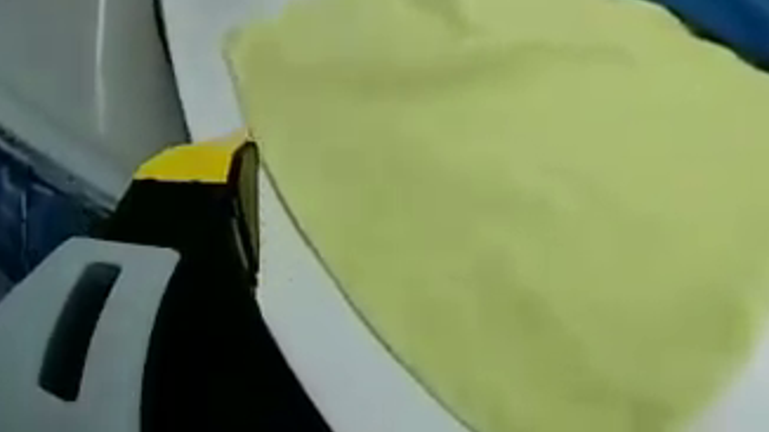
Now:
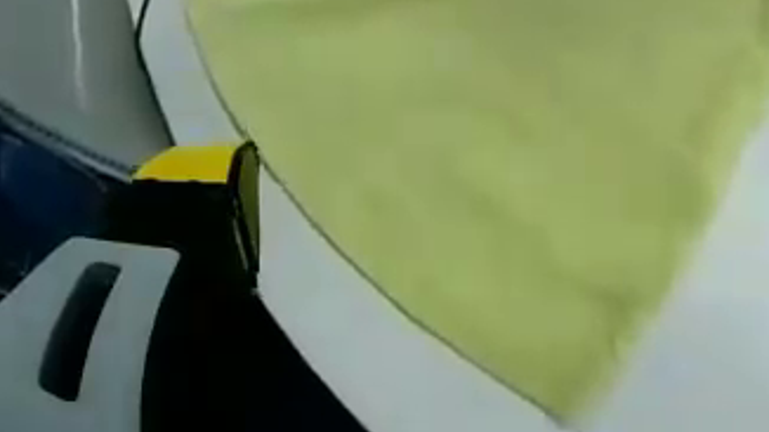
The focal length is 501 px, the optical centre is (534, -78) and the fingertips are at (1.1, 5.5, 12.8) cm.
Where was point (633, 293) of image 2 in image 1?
[667, 407]
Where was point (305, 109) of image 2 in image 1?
[344, 183]
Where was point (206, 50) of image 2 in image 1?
[246, 104]
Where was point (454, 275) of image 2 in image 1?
[493, 373]
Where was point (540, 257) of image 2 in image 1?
[581, 366]
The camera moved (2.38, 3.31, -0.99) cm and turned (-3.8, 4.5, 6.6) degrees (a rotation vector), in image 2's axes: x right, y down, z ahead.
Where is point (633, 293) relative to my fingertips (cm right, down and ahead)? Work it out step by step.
Match in image 1: (667, 407)
Lens distortion: too large to triangulate
Depth by eye: about 14.0 cm
Right of the camera: about 3.5 cm
Down from the camera: about 13.2 cm
From the fingertips = (right, down, depth) - fingertips = (3.5, 13.2, 14.0) - (1.1, 5.5, 12.8) = (2.4, 7.7, 1.2) cm
Between the fingers? no
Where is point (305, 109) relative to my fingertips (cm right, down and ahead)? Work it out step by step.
Match in image 1: (344, 183)
Lens distortion: too large to triangulate
Depth by eye: about 22.8 cm
Right of the camera: about -11.9 cm
Down from the camera: about 9.8 cm
From the fingertips = (right, down, depth) - fingertips = (-11.9, 9.8, 22.8) - (1.1, 5.5, 12.8) = (-13.0, 4.3, 10.0) cm
Between the fingers? no
